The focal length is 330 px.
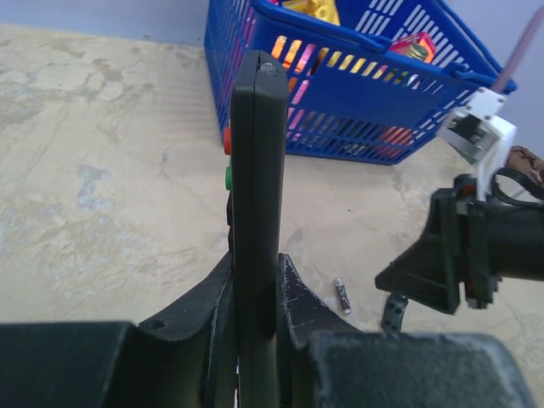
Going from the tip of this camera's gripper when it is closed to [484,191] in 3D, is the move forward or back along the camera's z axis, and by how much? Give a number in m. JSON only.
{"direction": "forward", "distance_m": 0.095}

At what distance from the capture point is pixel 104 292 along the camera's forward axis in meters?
0.297

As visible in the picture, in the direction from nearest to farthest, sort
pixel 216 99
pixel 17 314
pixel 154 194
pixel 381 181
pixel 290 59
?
pixel 17 314 → pixel 290 59 → pixel 154 194 → pixel 216 99 → pixel 381 181

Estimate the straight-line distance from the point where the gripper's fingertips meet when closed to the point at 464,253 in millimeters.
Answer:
187

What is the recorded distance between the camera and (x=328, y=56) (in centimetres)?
34.0

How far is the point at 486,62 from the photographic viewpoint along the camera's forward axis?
1.561 feet

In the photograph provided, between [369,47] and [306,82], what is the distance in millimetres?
79

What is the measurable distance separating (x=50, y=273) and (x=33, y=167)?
119 mm

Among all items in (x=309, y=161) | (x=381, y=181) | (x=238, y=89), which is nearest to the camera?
(x=238, y=89)

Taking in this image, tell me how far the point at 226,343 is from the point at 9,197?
0.327 metres

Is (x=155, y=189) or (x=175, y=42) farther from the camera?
(x=175, y=42)

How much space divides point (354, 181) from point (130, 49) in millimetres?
392

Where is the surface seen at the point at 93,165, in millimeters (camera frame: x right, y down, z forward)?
(-201, -45, 360)

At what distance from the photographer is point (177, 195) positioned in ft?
1.252

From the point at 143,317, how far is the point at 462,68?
1.432 ft

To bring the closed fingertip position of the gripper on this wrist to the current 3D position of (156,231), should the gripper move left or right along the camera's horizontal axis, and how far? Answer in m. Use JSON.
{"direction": "left", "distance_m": 0.119}

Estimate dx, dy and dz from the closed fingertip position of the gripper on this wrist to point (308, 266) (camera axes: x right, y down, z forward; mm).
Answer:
(45, 48, 254)

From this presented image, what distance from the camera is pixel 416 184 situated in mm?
592

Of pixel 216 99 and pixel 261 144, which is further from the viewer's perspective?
pixel 216 99

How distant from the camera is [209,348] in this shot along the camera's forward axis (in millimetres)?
66

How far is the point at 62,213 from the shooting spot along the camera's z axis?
1.046ft

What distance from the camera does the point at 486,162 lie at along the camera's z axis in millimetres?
238

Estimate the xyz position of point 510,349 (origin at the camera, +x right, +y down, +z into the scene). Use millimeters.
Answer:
(330, 202, 464)

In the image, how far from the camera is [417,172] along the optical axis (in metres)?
0.616

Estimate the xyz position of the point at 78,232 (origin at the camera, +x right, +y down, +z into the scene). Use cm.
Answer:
(-19.1, 2.5, 31.6)

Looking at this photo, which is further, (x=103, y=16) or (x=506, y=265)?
(x=103, y=16)

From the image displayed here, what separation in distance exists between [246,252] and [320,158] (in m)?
0.444
